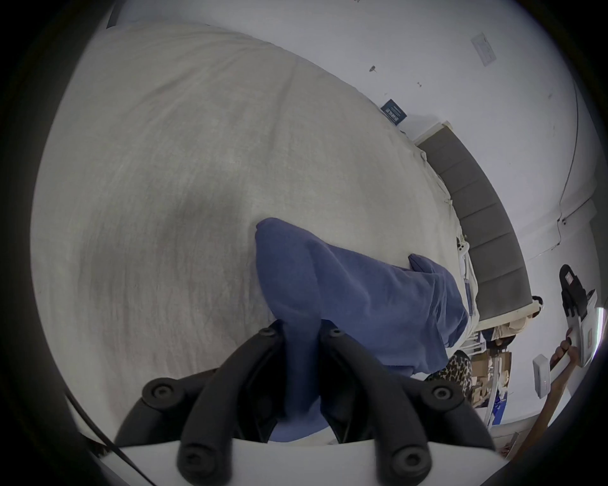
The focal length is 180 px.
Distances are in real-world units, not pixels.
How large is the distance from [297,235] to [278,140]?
0.382 feet

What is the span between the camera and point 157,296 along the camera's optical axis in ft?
0.243

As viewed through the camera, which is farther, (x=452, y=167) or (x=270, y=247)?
(x=452, y=167)

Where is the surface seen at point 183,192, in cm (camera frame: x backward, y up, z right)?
(-10.1, 3.4, -8.1)

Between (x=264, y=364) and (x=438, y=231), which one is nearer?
(x=264, y=364)

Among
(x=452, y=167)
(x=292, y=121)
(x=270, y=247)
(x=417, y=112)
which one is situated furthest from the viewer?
(x=417, y=112)

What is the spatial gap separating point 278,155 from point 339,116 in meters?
0.249

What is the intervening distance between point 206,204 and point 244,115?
122 mm

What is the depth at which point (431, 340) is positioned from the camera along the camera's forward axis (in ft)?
0.566

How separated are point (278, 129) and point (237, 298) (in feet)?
0.599

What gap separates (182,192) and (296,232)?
8.5 cm

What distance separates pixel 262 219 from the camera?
0.427 ft

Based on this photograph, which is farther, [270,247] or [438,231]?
[438,231]

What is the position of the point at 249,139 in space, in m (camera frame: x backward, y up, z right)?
(-0.149, 0.100, -0.052)

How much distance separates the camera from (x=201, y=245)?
9.9 cm

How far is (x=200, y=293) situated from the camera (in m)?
0.089

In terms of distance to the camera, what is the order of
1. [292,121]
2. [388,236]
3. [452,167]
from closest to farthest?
[292,121], [388,236], [452,167]

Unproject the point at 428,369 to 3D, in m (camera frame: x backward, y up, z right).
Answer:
(-0.163, -0.171, 0.168)

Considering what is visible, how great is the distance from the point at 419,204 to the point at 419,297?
1.040 ft

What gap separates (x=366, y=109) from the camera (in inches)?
20.88

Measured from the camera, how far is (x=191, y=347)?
7.5cm

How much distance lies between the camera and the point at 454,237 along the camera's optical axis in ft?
1.816

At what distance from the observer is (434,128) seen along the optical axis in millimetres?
855
